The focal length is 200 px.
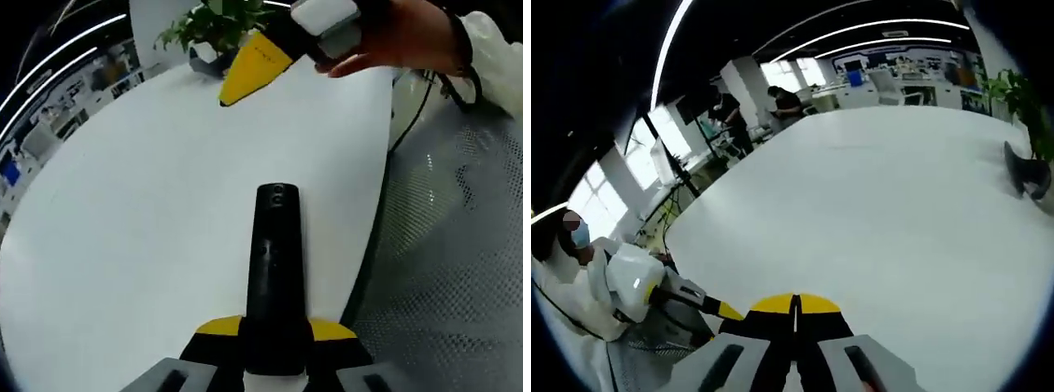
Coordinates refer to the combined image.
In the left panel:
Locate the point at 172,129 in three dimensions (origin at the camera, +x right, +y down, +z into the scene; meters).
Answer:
(-0.155, -0.119, 0.306)

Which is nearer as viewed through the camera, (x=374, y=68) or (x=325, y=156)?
(x=325, y=156)

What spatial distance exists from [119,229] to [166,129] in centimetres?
20.5

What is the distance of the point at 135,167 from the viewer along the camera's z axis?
0.247 metres

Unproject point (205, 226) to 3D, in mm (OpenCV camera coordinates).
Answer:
(-50, 26, 169)

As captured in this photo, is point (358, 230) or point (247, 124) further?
point (247, 124)

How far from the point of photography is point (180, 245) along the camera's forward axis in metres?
0.158

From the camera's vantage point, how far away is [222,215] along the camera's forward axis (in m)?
0.176

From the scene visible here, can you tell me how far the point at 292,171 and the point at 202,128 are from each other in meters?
0.171

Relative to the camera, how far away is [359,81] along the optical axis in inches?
18.07

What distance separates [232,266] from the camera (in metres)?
0.143

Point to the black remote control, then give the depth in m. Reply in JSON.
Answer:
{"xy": [275, 260], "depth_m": 0.114}

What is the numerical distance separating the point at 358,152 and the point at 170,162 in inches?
9.49

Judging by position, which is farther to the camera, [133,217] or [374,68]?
[374,68]

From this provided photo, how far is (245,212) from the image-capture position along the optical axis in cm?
17.5

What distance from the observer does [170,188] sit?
20.6 cm

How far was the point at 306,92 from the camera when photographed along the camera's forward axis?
1.217 ft
